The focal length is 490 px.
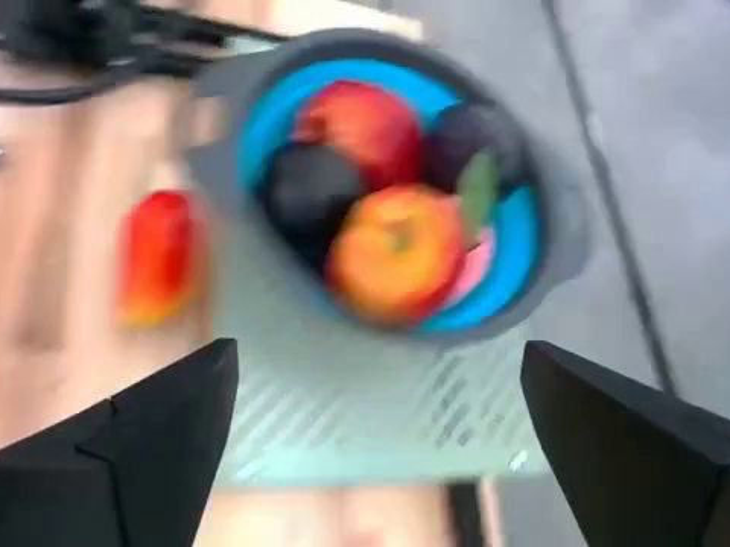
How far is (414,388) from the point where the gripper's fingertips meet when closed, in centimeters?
21.1

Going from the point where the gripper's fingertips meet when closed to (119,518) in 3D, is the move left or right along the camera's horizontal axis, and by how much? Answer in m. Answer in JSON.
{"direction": "left", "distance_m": 0.035}

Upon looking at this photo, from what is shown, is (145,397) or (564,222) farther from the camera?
(564,222)

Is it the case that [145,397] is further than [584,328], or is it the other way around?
[584,328]

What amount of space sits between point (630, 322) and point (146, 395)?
2024 mm

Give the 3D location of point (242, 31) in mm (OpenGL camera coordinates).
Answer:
(-133, 262, -528)

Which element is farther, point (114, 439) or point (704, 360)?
point (704, 360)

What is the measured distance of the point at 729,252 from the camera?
2211 millimetres

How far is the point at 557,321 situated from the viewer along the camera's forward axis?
5.598 feet

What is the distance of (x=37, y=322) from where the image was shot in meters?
0.363

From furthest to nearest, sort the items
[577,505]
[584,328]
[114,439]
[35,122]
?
1. [584,328]
2. [35,122]
3. [577,505]
4. [114,439]

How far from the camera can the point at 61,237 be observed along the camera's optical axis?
39.4 centimetres

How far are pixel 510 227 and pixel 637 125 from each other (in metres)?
2.458

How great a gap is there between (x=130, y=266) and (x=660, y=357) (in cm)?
193.5

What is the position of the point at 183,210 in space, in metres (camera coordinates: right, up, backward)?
(-0.146, 0.051, -0.390)

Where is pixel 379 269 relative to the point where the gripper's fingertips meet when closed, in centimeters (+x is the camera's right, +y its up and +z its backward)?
(0.2, 2.1, -12.6)

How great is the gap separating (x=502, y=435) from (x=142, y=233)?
296 millimetres

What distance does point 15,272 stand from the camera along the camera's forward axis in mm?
371

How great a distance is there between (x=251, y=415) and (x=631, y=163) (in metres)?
2.376

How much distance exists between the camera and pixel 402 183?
285 millimetres

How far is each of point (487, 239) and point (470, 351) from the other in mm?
88

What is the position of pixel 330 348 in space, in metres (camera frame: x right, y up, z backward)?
(-0.021, -0.046, -0.300)

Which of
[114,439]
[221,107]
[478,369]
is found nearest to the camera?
[114,439]

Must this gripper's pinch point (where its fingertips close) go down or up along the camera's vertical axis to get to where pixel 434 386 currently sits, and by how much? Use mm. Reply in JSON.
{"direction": "down", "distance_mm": 52}

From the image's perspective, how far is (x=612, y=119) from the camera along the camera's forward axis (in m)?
2.307

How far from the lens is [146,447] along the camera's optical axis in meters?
0.065

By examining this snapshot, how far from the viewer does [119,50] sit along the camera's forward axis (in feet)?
1.486
